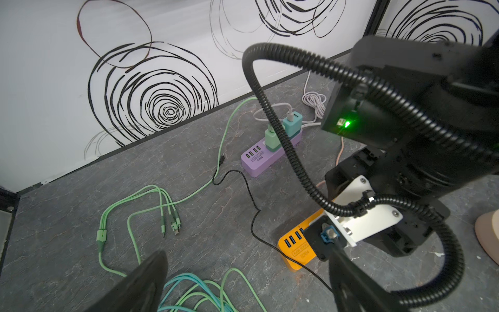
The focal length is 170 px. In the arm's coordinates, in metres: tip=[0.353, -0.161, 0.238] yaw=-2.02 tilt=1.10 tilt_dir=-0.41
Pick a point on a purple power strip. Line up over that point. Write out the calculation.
Purple power strip: at (259, 162)
Going straight down, the gripper lands at: (256, 283)
Gap right in the image ≈ 0.015 m
Gap up in the image ≈ 0.200 m
Image right, in the arm's axes = (cos(yaw), sin(yaw)) = (cos(-2.02), sin(-2.02)) = (-0.434, -0.901)
Image up, in the arm's axes = (-sin(yaw), cos(yaw)) = (0.901, -0.434)
Move = gap right * image right + gap up * image up = 0.015 * (-0.434, -0.901) + 0.200 * (0.901, -0.434) = (0.174, -0.100) m
Goal = tip + move = (0.353, -0.161) + (0.174, -0.100) = (0.527, -0.261) m
Distance to move = sqrt(0.174^2 + (-0.100)^2) = 0.201 m
Lined up before the move (within 0.02 m)? 0.201 >= 0.02, so no
